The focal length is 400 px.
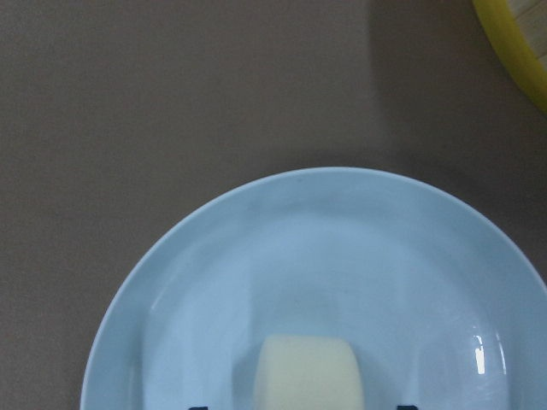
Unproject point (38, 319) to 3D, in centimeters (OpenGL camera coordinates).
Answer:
(-9.6, -4.6, -16.2)

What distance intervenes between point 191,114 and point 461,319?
141mm

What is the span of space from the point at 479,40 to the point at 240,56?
0.103m

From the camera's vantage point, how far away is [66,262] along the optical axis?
0.162m

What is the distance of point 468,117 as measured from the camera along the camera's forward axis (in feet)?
0.559

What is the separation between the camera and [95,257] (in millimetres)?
163

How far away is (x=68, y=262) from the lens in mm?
162

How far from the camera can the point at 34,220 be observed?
16.2cm

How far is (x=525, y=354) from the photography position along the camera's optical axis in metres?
0.158

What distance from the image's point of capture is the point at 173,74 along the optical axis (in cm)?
16.5

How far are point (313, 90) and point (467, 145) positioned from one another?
70 millimetres

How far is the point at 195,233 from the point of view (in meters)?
0.149

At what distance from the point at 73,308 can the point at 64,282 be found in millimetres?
12

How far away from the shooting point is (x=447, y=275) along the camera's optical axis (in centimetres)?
16.3

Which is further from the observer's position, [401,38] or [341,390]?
[401,38]

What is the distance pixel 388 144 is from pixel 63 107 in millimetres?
136

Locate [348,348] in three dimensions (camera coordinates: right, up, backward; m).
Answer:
(0.027, -0.052, -0.144)

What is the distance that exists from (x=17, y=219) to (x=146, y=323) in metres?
0.069

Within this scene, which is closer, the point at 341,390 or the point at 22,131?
the point at 341,390

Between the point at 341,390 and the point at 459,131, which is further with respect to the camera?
the point at 459,131

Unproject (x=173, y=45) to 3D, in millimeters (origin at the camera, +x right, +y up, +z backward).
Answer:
(-41, 67, -165)
